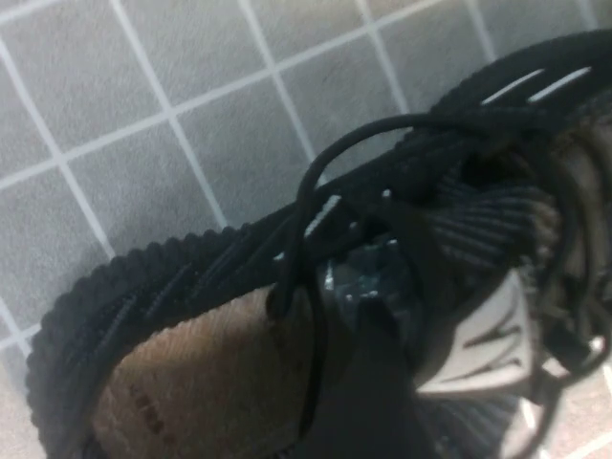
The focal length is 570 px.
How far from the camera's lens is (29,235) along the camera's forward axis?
0.191 m

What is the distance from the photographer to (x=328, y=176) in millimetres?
208

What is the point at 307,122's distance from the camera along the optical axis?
20.4 centimetres

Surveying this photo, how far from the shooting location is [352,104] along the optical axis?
0.679 ft

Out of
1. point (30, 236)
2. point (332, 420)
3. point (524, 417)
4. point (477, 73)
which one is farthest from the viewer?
point (524, 417)

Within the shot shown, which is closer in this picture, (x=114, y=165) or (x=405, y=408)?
(x=405, y=408)

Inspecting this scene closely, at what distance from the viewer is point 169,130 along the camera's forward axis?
0.196m

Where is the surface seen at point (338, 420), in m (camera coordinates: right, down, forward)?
(0.005, 0.021, 0.067)

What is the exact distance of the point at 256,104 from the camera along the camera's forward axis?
0.200 metres

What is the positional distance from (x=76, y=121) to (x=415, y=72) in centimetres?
11.9

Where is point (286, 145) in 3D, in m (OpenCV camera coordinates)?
(-0.004, -0.032, 0.204)

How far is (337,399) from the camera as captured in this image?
73 millimetres

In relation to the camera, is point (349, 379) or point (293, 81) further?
point (293, 81)

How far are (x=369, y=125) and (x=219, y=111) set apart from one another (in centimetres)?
5.4

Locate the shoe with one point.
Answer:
(191, 287)

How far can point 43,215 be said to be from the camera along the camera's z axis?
0.627ft

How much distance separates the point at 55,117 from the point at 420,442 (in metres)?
0.168

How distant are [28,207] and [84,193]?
0.018 meters
